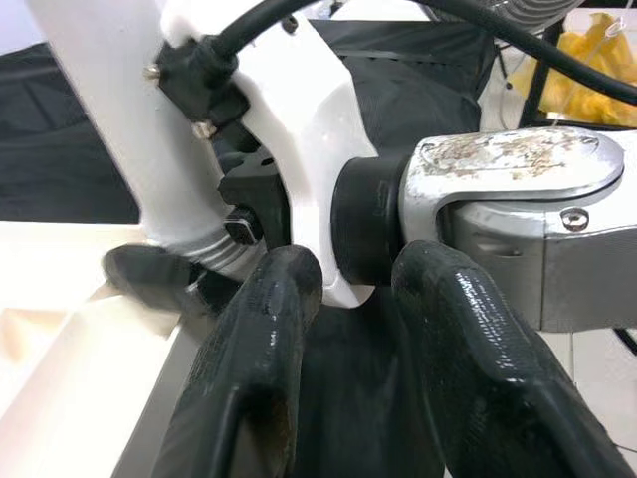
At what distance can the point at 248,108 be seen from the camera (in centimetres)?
11.2

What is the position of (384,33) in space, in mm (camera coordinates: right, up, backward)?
(69, 225, -451)

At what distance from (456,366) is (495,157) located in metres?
0.072

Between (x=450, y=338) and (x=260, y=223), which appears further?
(x=260, y=223)

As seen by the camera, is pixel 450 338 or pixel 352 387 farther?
pixel 352 387

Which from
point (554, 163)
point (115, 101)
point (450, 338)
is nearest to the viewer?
point (450, 338)

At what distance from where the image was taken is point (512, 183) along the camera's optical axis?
0.350ft

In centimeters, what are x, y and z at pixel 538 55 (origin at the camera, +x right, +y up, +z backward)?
(6.6, 5.5, -12.4)

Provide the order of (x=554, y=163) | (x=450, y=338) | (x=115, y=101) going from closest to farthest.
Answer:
(x=450, y=338) < (x=554, y=163) < (x=115, y=101)

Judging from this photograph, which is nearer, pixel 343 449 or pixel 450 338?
pixel 450 338

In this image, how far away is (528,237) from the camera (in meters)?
0.103

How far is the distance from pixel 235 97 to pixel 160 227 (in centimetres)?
8.3

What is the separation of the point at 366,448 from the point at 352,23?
46.6 centimetres

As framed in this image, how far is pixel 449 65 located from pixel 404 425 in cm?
34.1

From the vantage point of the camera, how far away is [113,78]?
132 millimetres

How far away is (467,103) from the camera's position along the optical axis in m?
0.332

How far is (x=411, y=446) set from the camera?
0.489ft

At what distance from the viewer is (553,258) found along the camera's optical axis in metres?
0.104

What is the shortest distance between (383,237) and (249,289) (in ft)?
0.196

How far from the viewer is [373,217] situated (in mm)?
125

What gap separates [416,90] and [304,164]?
0.270m

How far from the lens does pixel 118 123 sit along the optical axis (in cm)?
14.4

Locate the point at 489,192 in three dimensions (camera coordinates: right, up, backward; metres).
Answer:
(0.044, 0.012, -0.107)
